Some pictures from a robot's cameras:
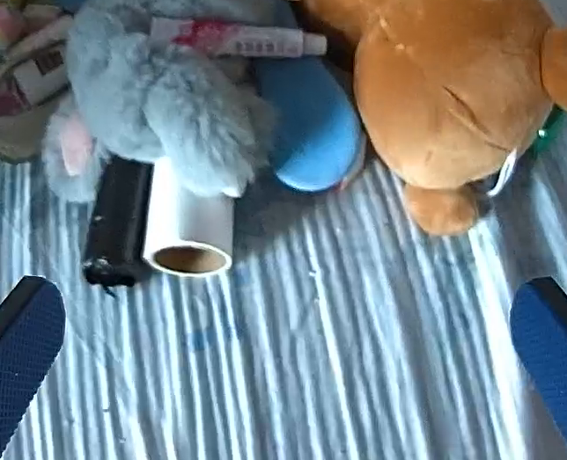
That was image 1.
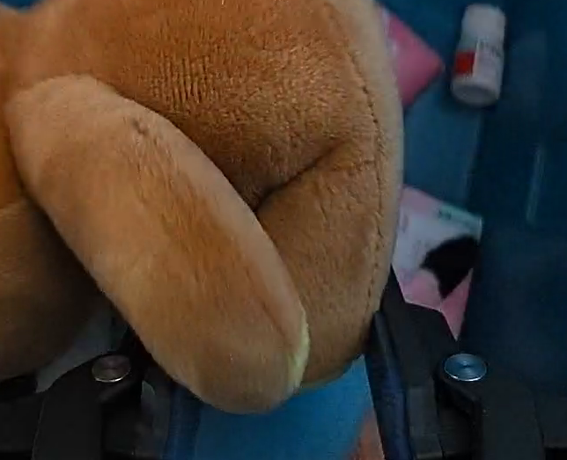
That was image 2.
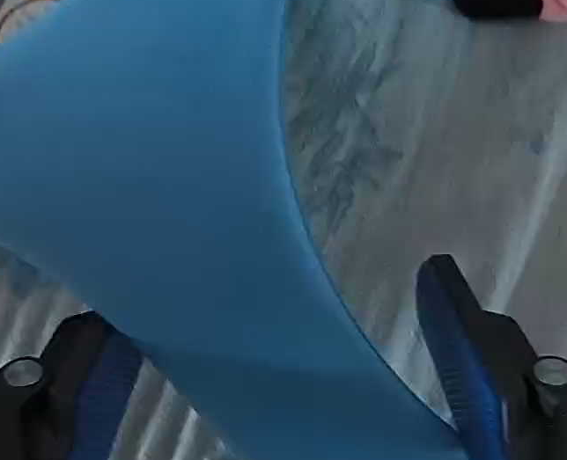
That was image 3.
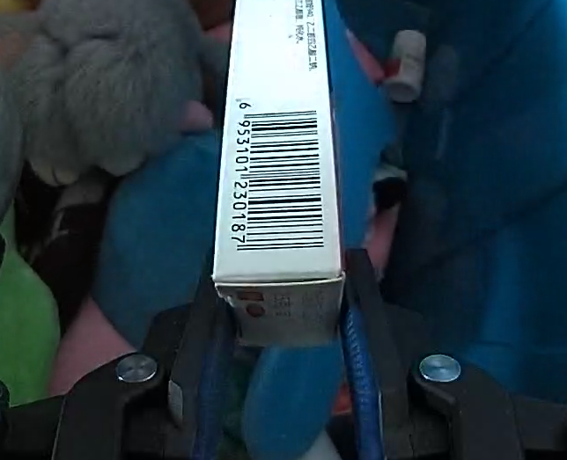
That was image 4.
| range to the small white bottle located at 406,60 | 14.7 inches |
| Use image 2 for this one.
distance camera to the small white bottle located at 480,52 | 10.4 inches |
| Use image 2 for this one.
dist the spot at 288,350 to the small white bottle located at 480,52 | 9.5 inches |
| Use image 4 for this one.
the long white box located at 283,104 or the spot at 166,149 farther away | The spot at 166,149 |
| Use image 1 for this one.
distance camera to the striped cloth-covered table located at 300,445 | 10.3 inches |
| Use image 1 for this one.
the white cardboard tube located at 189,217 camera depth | 11.1 inches |
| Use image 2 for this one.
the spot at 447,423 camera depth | 2.9 inches |
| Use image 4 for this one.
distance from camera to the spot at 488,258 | 8.5 inches |
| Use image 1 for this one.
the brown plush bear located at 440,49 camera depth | 9.5 inches |
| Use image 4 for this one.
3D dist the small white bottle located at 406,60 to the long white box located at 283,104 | 11.4 inches |
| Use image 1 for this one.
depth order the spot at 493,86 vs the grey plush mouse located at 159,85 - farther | The grey plush mouse located at 159,85 |
